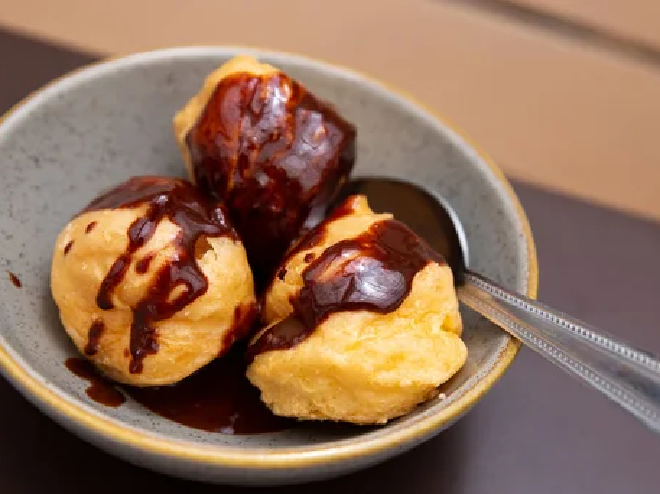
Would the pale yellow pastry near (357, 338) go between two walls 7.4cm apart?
Yes
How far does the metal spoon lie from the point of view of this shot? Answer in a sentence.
The metal spoon appears at a camera distance of 33.9cm.
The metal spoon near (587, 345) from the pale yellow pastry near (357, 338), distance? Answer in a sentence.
The vector from the metal spoon near (587, 345) to the pale yellow pastry near (357, 338) has a length of 5.9cm.
